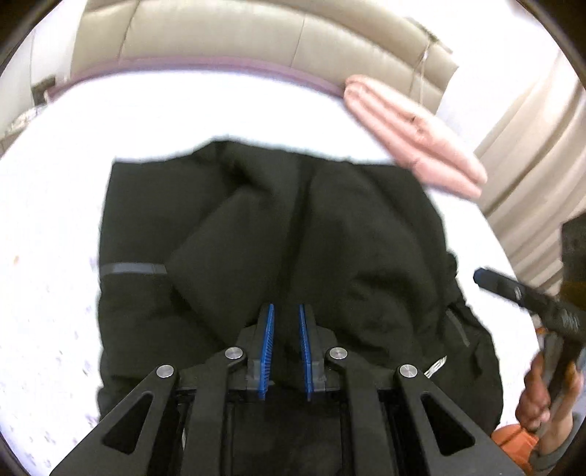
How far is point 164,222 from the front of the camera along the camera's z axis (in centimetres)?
18.0

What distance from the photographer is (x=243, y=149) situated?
0.681ft

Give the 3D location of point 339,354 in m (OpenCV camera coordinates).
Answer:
(0.019, 0.039, 0.076)

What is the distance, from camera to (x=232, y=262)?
15.5 cm

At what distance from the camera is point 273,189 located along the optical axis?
0.178 metres

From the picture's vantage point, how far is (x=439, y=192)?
0.645 m

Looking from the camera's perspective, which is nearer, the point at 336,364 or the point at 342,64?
the point at 336,364

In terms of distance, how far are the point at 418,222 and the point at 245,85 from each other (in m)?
0.698

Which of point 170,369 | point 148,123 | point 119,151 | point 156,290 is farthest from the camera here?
point 148,123

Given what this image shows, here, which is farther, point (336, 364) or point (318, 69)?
point (318, 69)

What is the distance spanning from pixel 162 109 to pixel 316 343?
1.849ft

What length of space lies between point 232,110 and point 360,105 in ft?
1.753

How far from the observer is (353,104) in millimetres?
740

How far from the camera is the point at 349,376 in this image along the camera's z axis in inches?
2.50

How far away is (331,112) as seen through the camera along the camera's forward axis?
2.218 ft

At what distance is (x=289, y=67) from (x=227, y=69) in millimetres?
251

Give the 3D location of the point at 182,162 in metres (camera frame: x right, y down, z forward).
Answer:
(-0.118, -0.096, 0.218)
